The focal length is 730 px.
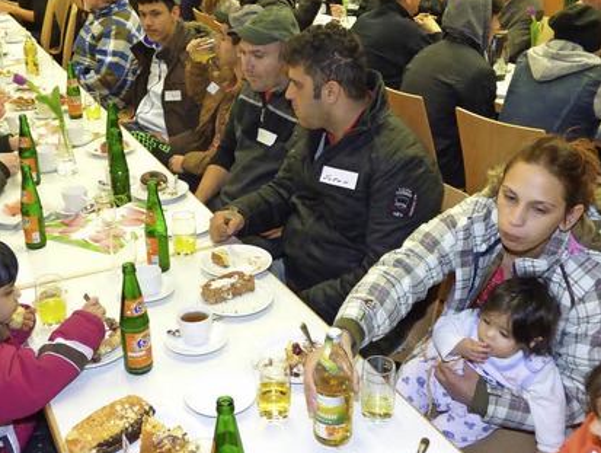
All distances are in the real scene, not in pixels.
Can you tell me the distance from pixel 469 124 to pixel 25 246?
1.97 metres

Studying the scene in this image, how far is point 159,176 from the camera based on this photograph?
2875mm

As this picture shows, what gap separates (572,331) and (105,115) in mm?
2629

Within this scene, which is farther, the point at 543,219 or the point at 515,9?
the point at 515,9

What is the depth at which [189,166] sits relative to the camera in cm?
355

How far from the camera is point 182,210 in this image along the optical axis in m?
2.65

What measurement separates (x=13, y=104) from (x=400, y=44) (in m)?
2.31

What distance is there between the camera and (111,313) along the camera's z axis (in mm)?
1969

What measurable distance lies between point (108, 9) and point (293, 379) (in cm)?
350

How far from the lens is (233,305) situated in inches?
79.5

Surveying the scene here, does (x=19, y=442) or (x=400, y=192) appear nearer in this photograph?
(x=19, y=442)

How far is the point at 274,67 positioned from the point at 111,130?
72cm

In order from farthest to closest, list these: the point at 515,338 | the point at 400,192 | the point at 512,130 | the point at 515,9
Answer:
the point at 515,9 > the point at 512,130 > the point at 400,192 > the point at 515,338

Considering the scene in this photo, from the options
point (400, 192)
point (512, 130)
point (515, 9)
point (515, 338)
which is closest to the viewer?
point (515, 338)

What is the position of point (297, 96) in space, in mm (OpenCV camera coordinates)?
(-11, -439, 2474)

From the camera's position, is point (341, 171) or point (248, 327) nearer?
point (248, 327)

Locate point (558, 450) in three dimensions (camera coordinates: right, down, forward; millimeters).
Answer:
(610, 532, 1808)

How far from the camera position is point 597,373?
151 centimetres

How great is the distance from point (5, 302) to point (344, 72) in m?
1.27

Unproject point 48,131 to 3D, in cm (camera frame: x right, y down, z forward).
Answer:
(-119, -45, 340)

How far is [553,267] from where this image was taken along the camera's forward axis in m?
1.91

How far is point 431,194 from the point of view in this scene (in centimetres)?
238

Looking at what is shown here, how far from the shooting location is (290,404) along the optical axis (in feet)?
5.38
